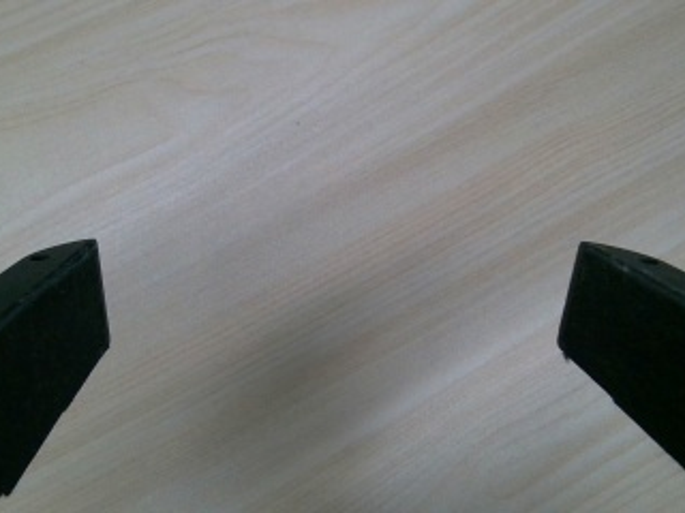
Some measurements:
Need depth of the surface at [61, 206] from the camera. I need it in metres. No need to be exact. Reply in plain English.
Judging by eye, the surface at [61, 206] is 0.15 metres from the camera.
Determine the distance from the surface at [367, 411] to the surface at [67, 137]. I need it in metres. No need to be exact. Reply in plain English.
The direct distance between the surface at [367, 411] and the surface at [67, 137] works out to 0.14 metres.
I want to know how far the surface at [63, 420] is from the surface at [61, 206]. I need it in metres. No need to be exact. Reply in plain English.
The surface at [63, 420] and the surface at [61, 206] are 0.07 metres apart.
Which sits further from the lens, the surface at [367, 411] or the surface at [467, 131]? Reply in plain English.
Comparing the surface at [367, 411] and the surface at [467, 131], the more distant object is the surface at [467, 131].
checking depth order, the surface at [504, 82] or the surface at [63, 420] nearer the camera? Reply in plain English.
From the camera's viewpoint, the closer of the surface at [504, 82] and the surface at [63, 420] is the surface at [63, 420].
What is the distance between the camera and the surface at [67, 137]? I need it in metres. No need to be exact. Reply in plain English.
The estimated depth of the surface at [67, 137] from the camera is 0.16 metres.
